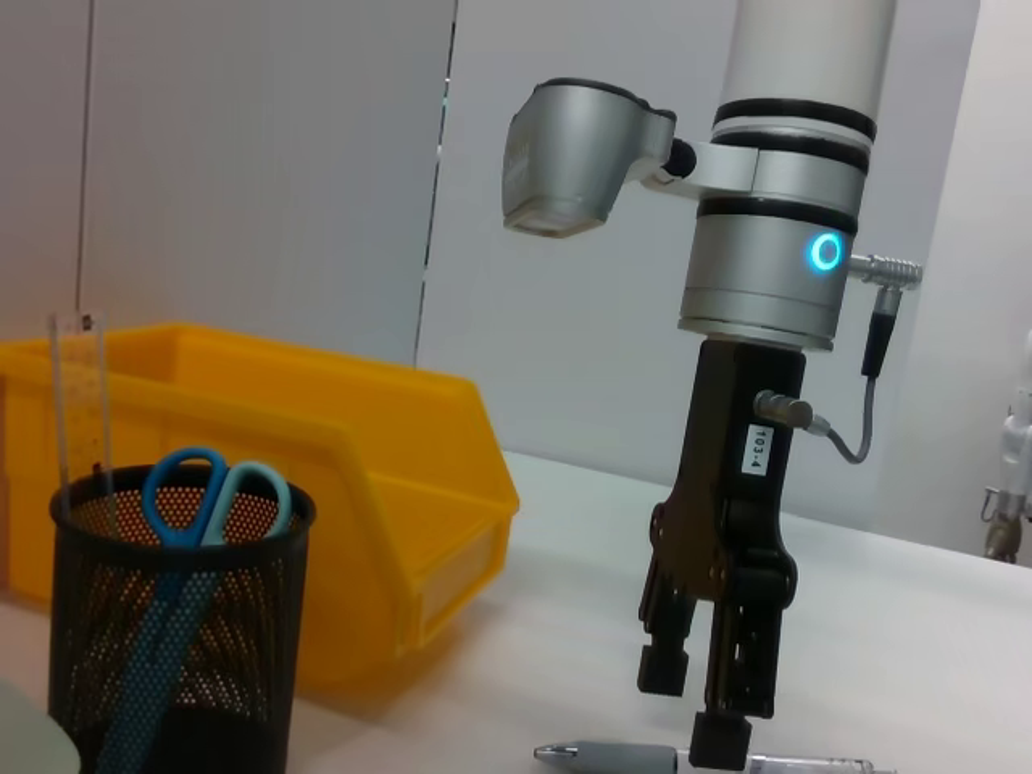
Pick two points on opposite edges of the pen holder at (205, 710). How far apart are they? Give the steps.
True span ≈ 7.5 cm
Edge pixels: (53, 619), (299, 621)
Span in the image = √((299 - 53)² + (621 - 619)²) = 246 px
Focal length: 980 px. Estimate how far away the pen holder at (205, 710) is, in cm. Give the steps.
Distance from the camera = focal length · true span / span in the image = 980 · 7.5 / 246 = 29.9 cm
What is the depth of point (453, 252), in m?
0.847
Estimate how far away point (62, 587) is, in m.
0.305
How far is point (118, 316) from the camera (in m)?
0.516
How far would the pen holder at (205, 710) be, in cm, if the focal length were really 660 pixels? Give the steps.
Distance from the camera = focal length · true span / span in the image = 660 · 7.5 / 246 = 20.1 cm
